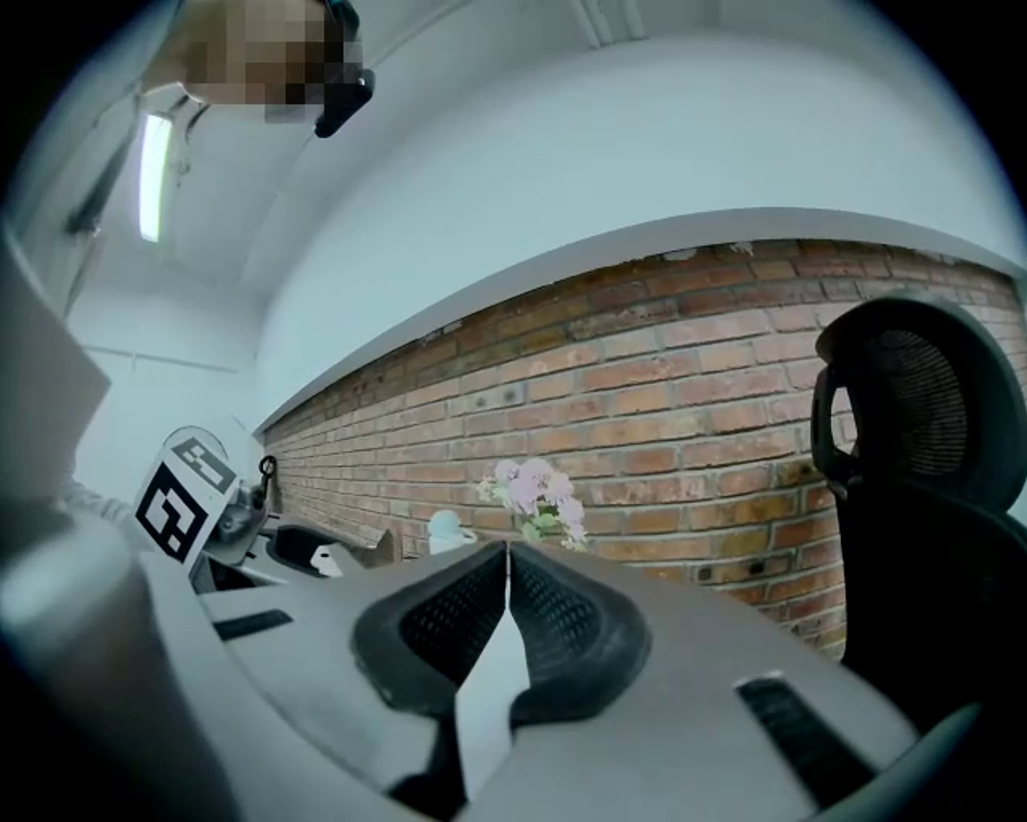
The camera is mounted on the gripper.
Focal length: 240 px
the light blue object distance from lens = 20.3 inches
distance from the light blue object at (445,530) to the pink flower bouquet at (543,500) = 11.1 inches
